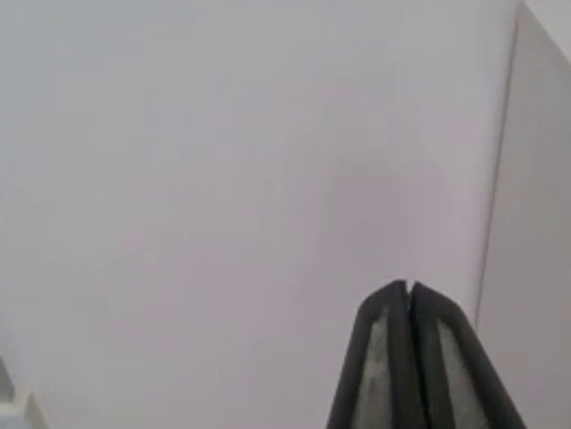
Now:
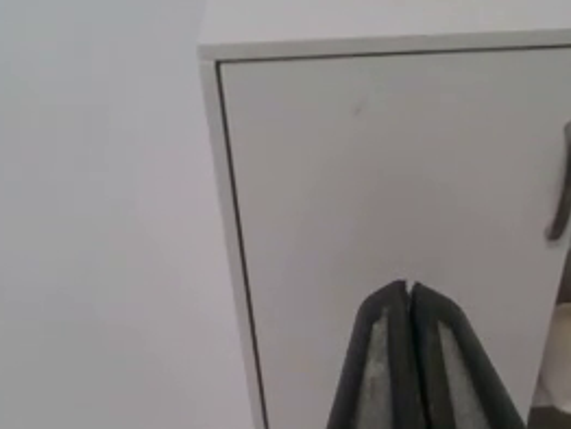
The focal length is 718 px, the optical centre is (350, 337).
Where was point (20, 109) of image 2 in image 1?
[273, 169]
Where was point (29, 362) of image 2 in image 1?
[224, 410]
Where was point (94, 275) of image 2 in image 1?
[309, 328]
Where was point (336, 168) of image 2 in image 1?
out of view
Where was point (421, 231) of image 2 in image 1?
out of view
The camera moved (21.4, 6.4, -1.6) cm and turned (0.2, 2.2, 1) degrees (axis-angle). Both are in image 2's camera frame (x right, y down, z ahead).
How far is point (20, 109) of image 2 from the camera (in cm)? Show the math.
Same point in image 1: (273, 169)
Lens distortion: small
Corrected for the turn = (273, 169) rotated by (-0.2, -2.2, -1) degrees = (242, 172)
Disparity in x = 242 − 20 = 222 px
Pixels from centre = 242 − 350 = -108 px
Depth = (focal length × move right − pixels from centre × move ahead) / disparity = (718 × 21.4 − (-108) × (-1.6)) / 222 = (15365.2 − 172.8) / 222 = 15192.4 / 222 = 68.4 cm
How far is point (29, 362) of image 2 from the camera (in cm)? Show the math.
Same point in image 1: (224, 410)
Lens distortion: small
Corrected for the turn = (224, 410) rotated by (-0.2, -2.2, -1) degrees = (197, 416)
Disparity in x = 197 − 29 = 168 px
Pixels from centre = 197 − 350 = -153 px
Depth = (focal length × move right − pixels from centre × move ahead) / disparity = (718 × 21.4 − (-153) × (-1.6)) / 168 = (15365.2 − 244.8) / 168 = 15120.4 / 168 = 90.0 cm
